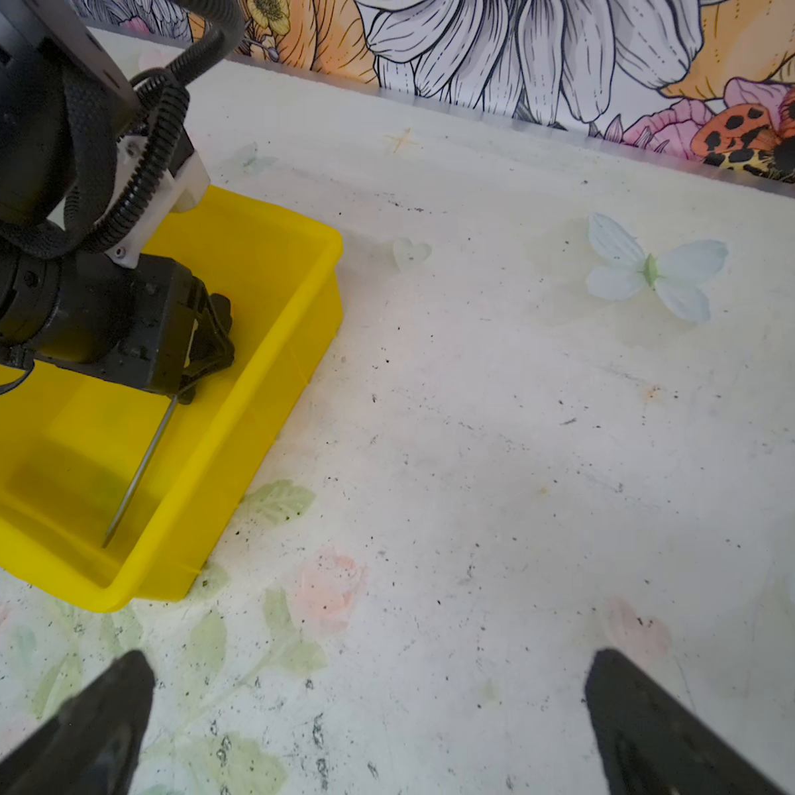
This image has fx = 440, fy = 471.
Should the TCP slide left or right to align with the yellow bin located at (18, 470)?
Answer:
Relative to my fingers, the yellow bin is on my left.
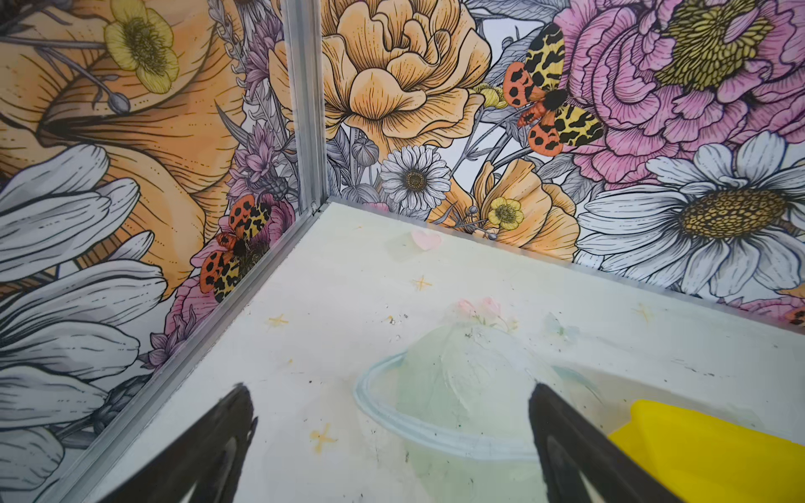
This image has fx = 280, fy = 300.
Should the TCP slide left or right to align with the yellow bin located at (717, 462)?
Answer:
Relative to my fingers, the yellow bin is on my right.
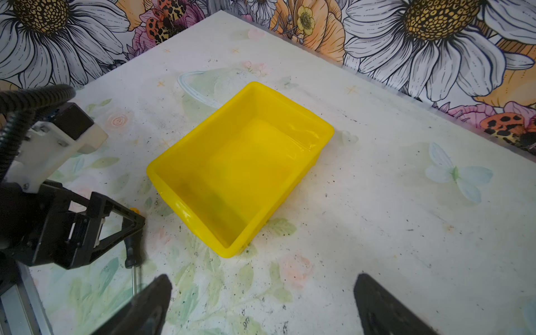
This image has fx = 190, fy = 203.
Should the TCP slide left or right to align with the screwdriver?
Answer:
Relative to my fingers, the screwdriver is on my left.
